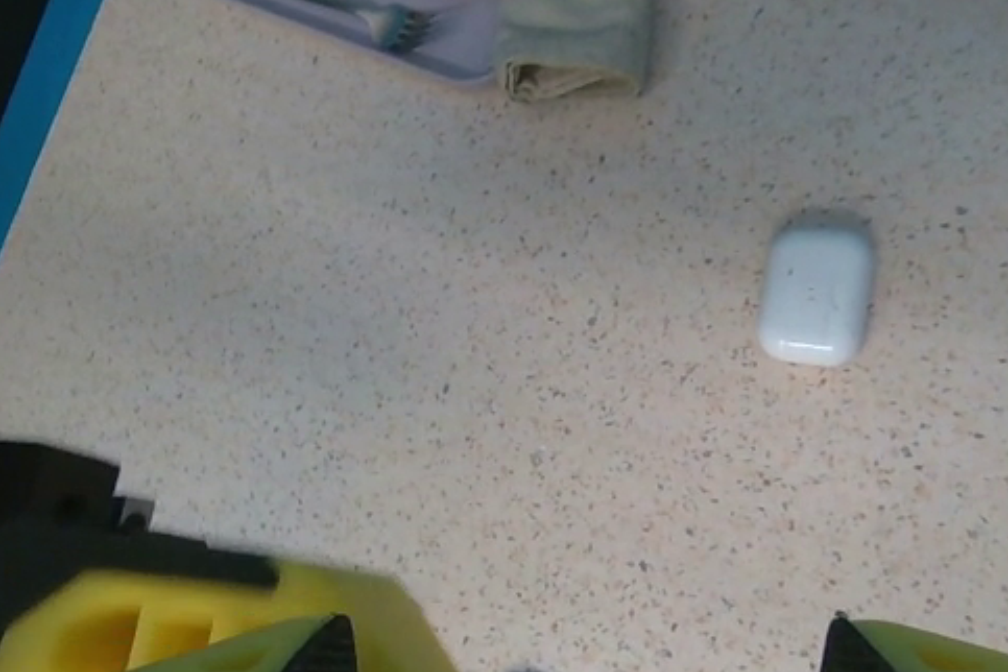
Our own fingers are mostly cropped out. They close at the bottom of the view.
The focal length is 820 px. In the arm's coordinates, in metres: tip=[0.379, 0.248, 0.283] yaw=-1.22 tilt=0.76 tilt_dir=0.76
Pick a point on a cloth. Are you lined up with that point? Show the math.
Cloth: pixel (574, 34)
Going straight down, the gripper lands at: (817, 573)
Error right in the picture ≈ -0.091 m
Error up in the picture ≈ 0.254 m
Picture right, in the arm's axes = (cos(yaw), sin(yaw)) = (cos(-1.22), sin(-1.22)) = (0.344, -0.939)
Picture up, in the arm's axes = (-sin(yaw), cos(yaw)) = (0.939, 0.344)
Move = error right · picture right + error up · picture up = -0.091 · (0.344, -0.939) + 0.254 · (0.939, 0.344) = (0.207, 0.173) m
Target = tip + move = (0.379, 0.248) + (0.207, 0.173) = (0.586, 0.421) m
Length of the move = √(0.207² + 0.173²) = 0.270 m
Lined up (within 0.02 m)? 0.270 ≥ 0.02, so no
